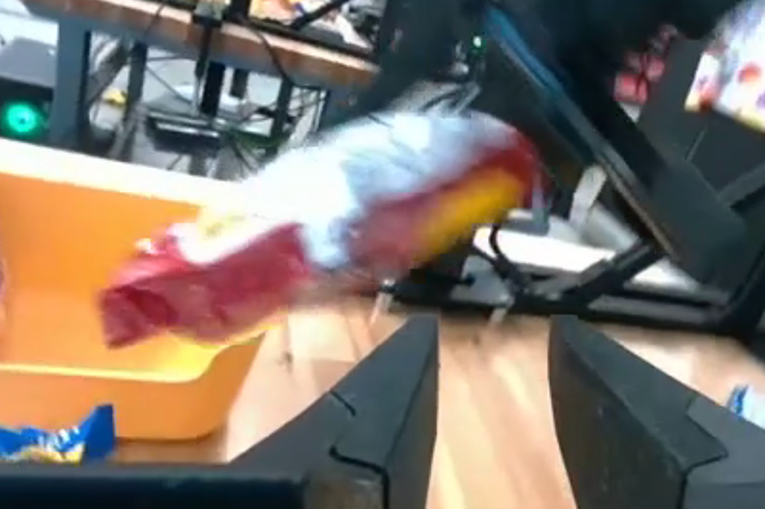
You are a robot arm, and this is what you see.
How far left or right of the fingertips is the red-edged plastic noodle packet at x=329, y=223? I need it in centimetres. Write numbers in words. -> left four centimetres
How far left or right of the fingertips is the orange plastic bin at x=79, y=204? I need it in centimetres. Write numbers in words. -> left twenty-three centimetres
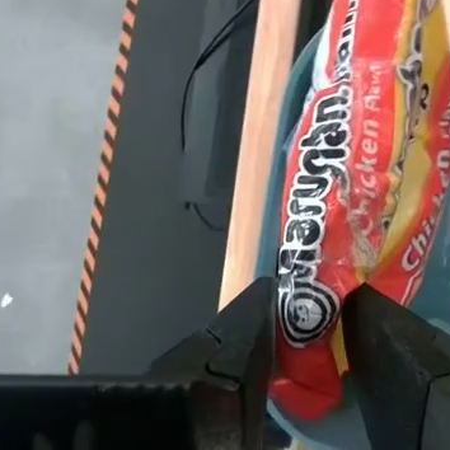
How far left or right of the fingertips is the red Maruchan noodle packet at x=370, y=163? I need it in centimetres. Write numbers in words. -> right one centimetre
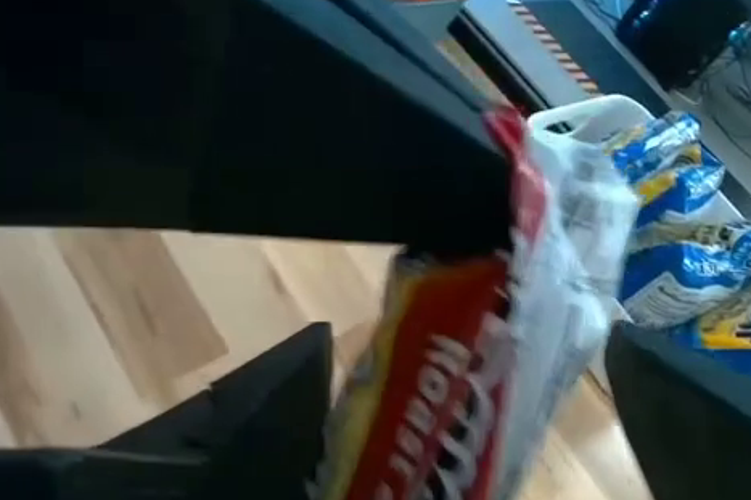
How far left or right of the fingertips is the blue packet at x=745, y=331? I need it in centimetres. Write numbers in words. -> right fifteen centimetres
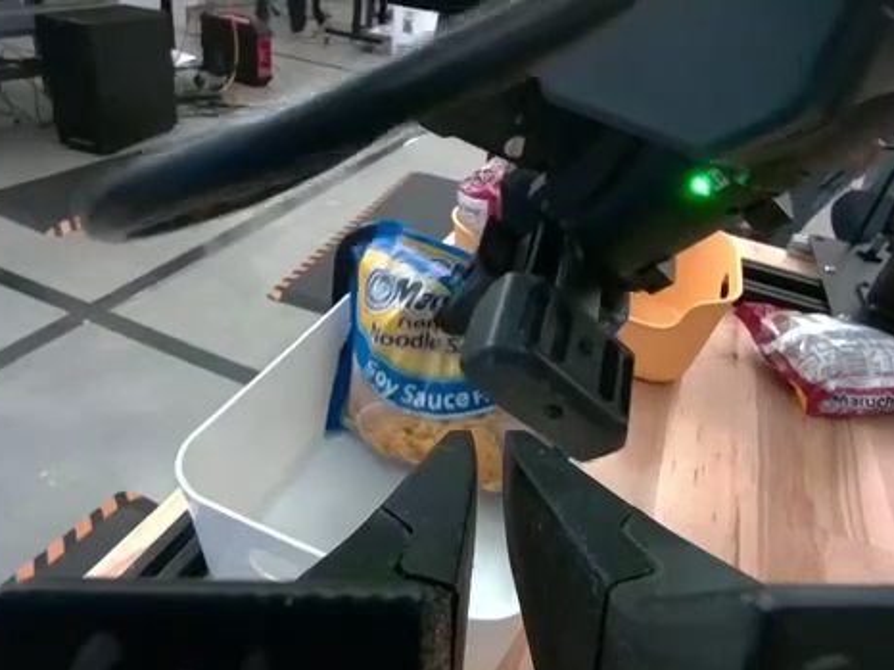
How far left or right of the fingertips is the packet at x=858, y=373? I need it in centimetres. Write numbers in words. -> right twenty-nine centimetres
